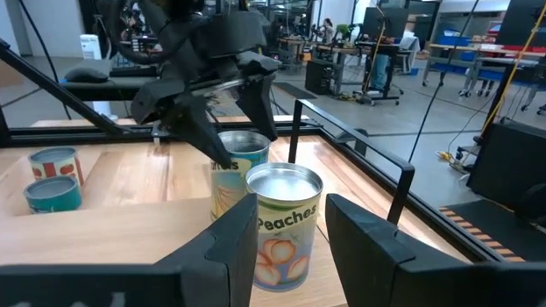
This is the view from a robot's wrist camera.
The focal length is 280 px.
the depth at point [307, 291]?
About 10.0 inches.
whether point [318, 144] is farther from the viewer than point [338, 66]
No
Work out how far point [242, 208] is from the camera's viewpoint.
Somewhere near 3.6 inches.
